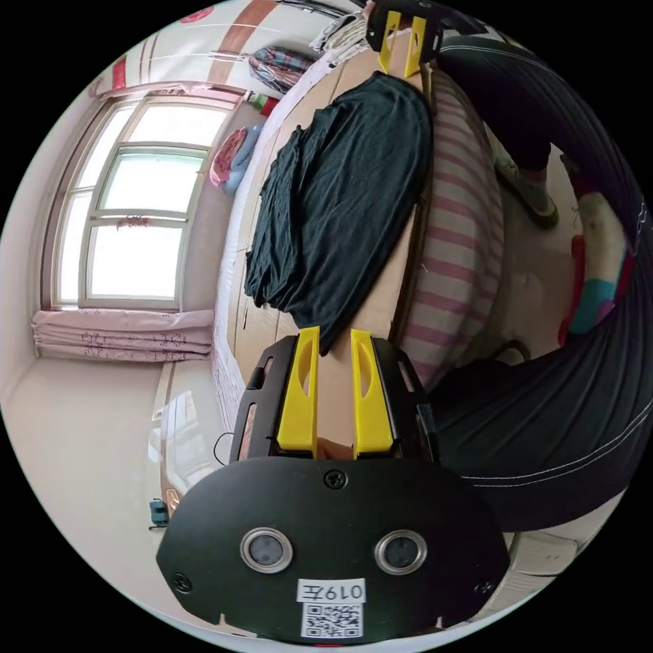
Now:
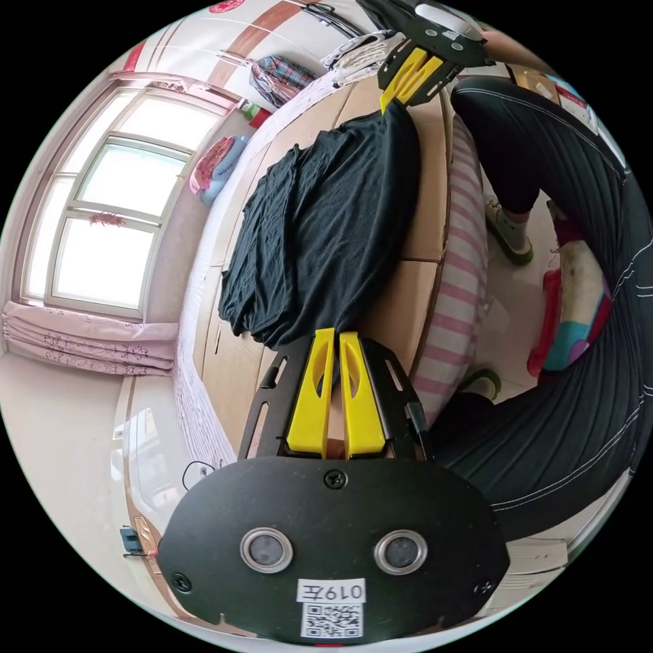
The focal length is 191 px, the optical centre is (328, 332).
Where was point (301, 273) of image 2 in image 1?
[305, 238]
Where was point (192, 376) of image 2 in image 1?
[227, 356]
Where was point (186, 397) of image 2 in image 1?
[223, 376]
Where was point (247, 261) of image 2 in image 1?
[265, 239]
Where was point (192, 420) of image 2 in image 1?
[227, 397]
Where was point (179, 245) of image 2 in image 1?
[207, 236]
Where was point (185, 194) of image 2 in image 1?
[207, 188]
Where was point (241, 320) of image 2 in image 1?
[261, 292]
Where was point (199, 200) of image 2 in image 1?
[222, 191]
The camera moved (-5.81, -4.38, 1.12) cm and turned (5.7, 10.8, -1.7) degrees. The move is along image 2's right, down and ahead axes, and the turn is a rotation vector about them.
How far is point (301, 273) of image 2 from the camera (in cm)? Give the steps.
In image 1: (305, 238)
Lens distortion: too large to triangulate
Estimated depth ~ 35.0 cm
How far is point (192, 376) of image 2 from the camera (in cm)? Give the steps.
In image 1: (227, 356)
Lens distortion: too large to triangulate
Estimated depth ~ 147.8 cm
